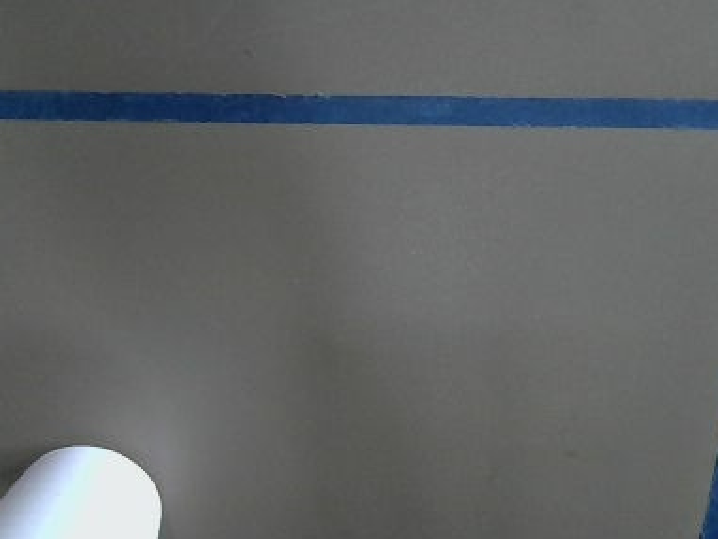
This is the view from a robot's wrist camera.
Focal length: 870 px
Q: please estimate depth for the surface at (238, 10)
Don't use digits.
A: eleven inches
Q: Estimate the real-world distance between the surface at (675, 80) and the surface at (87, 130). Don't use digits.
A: eight inches
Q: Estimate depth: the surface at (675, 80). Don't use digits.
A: eleven inches
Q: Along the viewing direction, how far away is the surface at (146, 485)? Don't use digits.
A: fourteen inches
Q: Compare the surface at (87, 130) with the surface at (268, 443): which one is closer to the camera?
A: the surface at (87, 130)
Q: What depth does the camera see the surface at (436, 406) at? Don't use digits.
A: thirteen inches
